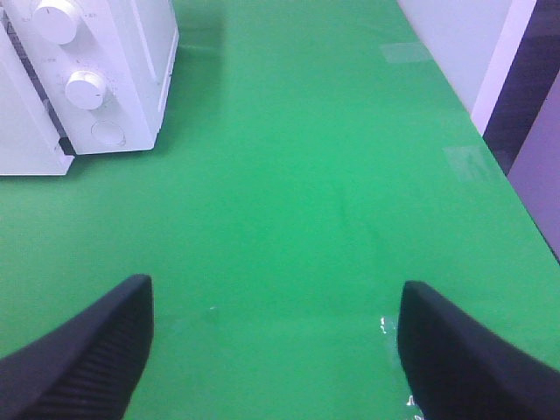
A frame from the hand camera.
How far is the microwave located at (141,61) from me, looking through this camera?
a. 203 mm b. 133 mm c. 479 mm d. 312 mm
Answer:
c. 479 mm
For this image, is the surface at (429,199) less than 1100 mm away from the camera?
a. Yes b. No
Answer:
a. Yes
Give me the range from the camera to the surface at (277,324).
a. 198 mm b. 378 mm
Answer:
b. 378 mm
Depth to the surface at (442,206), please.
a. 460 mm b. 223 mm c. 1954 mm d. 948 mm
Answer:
a. 460 mm
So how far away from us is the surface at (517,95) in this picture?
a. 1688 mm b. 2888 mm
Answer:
a. 1688 mm
